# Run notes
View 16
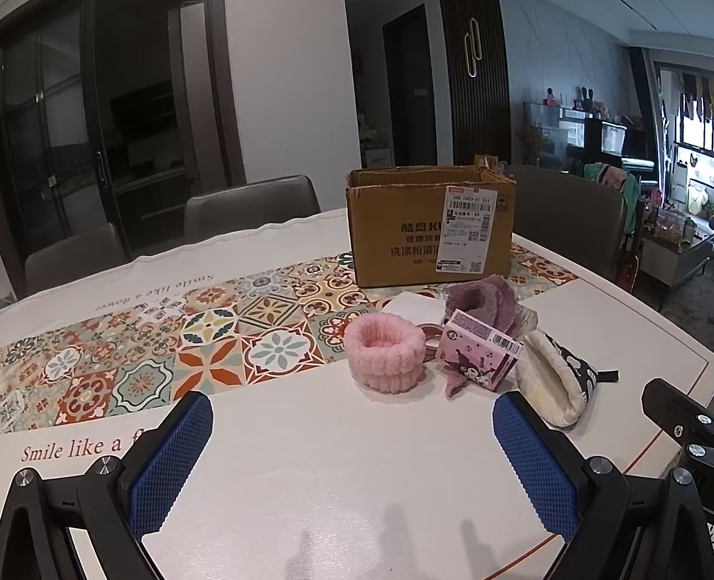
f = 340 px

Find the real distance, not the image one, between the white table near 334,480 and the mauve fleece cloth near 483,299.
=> 9.2 in
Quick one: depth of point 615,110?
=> 114.3 in
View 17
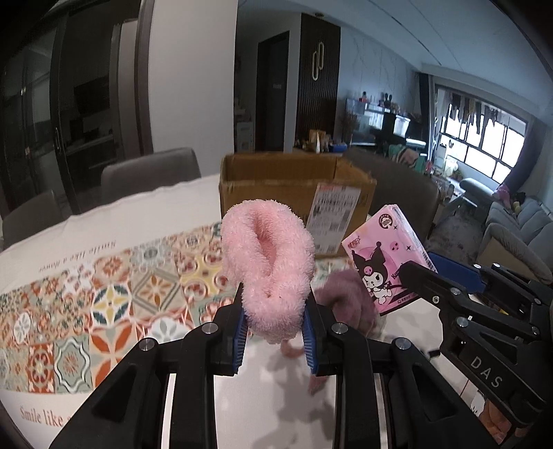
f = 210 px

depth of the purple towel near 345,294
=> 9.3 in
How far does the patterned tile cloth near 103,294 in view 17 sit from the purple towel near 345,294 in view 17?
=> 14.9 in
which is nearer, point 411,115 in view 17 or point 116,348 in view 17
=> Point 116,348 in view 17
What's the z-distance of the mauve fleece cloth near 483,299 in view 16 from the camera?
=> 13.6 in
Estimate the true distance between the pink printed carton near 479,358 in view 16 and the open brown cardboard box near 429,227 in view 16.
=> 8.5 in
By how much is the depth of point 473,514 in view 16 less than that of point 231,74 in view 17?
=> 36.6 in
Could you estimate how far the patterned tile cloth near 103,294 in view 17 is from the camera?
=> 10.5 in
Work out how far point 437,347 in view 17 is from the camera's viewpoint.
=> 8.4 in
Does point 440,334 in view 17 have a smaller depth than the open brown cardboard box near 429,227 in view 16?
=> Yes
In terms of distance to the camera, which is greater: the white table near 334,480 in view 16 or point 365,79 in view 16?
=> Point 365,79 in view 16
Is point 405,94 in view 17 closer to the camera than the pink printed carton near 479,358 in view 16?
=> No
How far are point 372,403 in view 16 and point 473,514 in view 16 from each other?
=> 5.5 in
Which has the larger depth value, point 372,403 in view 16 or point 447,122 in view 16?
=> Point 447,122 in view 16
